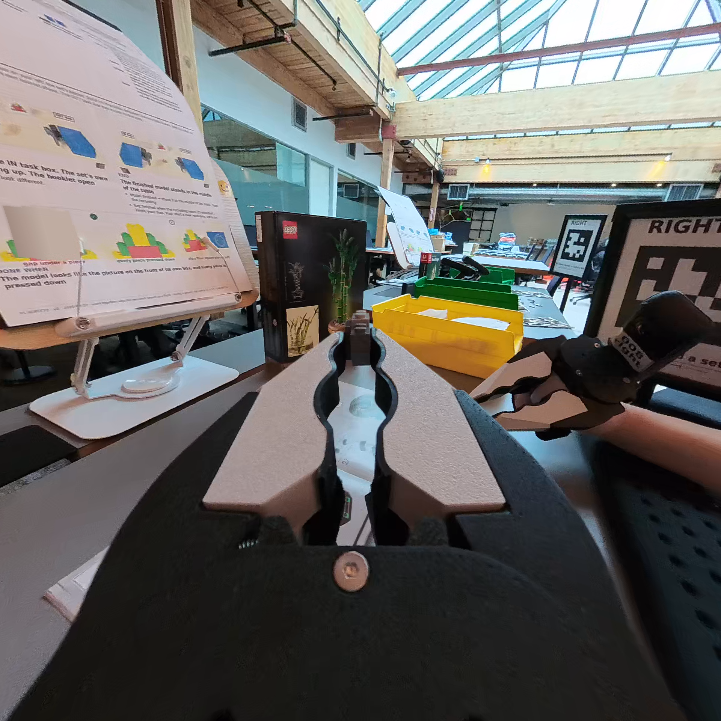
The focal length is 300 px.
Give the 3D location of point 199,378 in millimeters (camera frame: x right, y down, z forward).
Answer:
(-265, 29, 497)

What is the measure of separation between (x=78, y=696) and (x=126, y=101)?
539 millimetres

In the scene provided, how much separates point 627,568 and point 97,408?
0.590 meters

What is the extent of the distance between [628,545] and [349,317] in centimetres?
48.5

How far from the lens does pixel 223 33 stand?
3938 millimetres

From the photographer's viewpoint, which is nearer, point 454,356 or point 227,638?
point 227,638

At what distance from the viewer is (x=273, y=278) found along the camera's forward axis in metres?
0.472

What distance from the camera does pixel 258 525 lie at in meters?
0.062

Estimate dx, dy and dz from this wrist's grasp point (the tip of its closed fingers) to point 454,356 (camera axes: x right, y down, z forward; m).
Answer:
(0.183, 0.007, 0.433)

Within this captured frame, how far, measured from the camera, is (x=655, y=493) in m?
0.299

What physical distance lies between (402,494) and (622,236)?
0.724 m

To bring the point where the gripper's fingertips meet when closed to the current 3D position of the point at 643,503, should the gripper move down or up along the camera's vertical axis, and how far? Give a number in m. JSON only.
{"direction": "down", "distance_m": 0.149}

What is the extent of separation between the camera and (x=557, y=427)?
26.8 centimetres

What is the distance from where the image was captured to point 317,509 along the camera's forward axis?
0.077 metres

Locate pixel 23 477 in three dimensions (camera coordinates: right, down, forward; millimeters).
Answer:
(-328, 113, 294)

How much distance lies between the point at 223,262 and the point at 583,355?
1.559ft

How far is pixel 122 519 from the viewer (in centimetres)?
25.6

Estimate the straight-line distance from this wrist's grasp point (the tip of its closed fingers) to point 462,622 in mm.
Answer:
121

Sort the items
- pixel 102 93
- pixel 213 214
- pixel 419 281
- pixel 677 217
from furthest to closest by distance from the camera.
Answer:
pixel 419 281
pixel 677 217
pixel 213 214
pixel 102 93

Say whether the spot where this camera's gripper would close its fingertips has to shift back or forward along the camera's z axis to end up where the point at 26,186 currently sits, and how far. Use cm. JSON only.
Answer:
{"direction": "forward", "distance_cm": 12.9}

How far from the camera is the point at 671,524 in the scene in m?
0.265

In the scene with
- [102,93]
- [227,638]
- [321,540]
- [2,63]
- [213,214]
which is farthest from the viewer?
[213,214]

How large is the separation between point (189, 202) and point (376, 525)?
0.465 metres

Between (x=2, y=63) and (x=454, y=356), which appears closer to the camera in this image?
(x=2, y=63)

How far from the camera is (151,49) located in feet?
10.802

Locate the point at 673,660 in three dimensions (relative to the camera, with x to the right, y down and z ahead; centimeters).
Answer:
(18.7, 18.0, 18.1)

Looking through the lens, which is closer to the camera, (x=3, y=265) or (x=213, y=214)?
(x=3, y=265)
